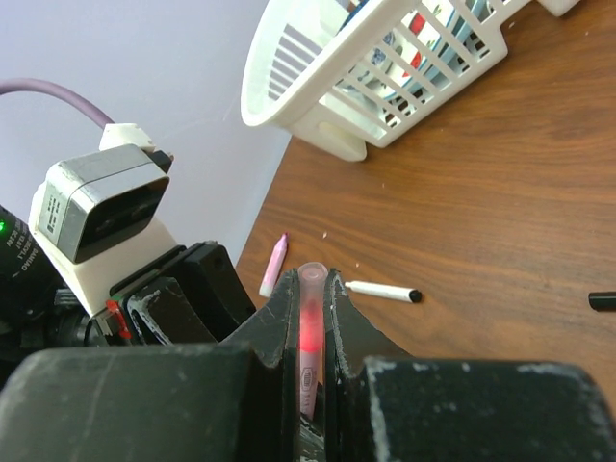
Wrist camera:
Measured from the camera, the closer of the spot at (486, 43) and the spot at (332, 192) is the spot at (486, 43).
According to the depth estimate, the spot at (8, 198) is 54 cm from the camera.
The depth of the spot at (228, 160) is 69 cm.
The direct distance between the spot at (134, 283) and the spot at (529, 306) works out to 28 cm.
